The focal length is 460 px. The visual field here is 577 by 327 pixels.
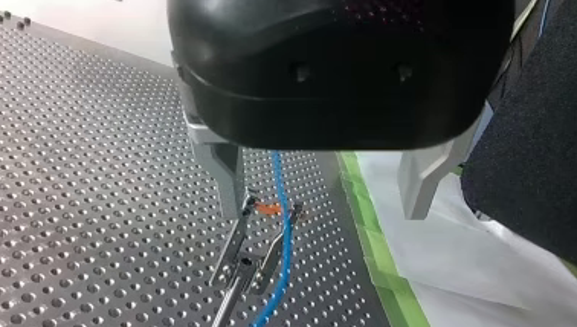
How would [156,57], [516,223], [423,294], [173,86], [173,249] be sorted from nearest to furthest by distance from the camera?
[173,249] → [423,294] → [173,86] → [516,223] → [156,57]

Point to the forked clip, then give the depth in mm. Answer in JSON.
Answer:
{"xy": [246, 259], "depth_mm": 258}

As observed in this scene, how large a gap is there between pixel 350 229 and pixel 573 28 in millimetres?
531

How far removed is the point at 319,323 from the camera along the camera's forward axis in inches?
16.37

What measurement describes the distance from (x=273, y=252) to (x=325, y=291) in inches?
8.76

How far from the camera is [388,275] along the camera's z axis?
20.65 inches

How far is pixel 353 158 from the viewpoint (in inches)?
31.35

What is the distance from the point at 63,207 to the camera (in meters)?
0.424

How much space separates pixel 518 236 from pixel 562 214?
82mm

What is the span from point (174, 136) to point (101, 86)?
145 mm

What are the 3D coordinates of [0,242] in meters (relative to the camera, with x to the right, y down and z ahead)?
(-0.225, 0.062, 0.362)

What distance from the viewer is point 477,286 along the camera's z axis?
0.588 m

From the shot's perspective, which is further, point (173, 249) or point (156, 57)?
point (156, 57)

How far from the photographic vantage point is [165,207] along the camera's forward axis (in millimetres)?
479

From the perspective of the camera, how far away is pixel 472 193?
2.886 feet

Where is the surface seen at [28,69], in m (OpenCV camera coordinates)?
(-0.346, -0.125, 0.627)

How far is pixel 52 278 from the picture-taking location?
0.350 metres
